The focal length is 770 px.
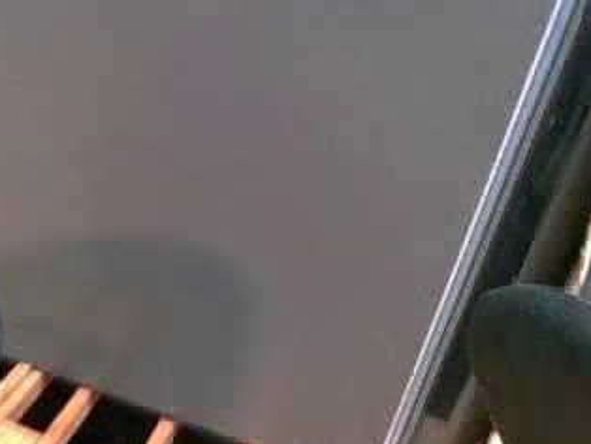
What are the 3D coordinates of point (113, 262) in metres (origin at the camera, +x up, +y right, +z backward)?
(-0.018, -0.082, -0.337)

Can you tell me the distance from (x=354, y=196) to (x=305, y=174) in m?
0.020

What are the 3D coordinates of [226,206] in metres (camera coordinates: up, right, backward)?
(0.006, -0.028, -0.311)

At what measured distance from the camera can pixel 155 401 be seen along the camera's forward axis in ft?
1.207

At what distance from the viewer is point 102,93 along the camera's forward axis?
304 millimetres

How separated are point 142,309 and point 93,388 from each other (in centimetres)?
6.2

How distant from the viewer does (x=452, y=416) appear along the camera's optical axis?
339mm

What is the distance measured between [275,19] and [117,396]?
203 mm

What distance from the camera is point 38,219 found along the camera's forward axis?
1.106ft

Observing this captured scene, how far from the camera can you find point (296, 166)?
0.978 feet

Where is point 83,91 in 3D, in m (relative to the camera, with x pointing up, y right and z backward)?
(0.054, -0.087, -0.306)

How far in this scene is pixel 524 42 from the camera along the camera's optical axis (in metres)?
0.264

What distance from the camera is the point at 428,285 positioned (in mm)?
308

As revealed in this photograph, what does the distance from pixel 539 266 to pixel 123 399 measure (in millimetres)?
203

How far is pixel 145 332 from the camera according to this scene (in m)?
0.349

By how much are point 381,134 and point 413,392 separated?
0.118 meters

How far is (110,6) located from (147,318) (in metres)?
0.140

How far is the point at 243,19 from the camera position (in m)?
0.280
